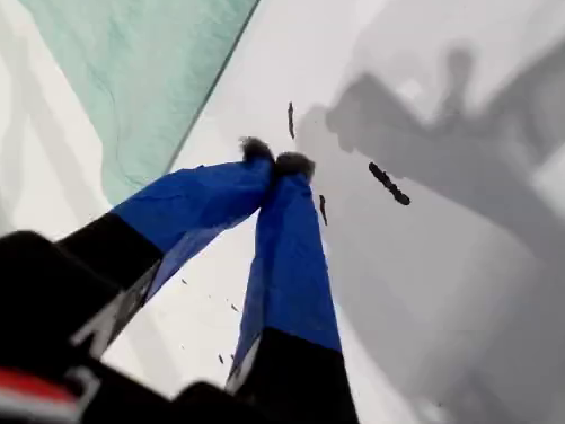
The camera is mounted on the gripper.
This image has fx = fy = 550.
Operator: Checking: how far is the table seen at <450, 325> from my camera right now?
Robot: It's roughly 0.168 m from the lens.
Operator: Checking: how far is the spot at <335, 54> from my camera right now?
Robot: It's roughly 0.179 m from the lens.
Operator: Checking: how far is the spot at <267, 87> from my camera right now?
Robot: It's roughly 0.203 m from the lens.
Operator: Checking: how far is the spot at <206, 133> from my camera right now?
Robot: It's roughly 0.234 m from the lens.
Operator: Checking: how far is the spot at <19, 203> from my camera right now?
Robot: It's roughly 0.423 m from the lens.
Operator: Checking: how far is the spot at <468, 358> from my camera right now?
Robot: It's roughly 0.166 m from the lens.
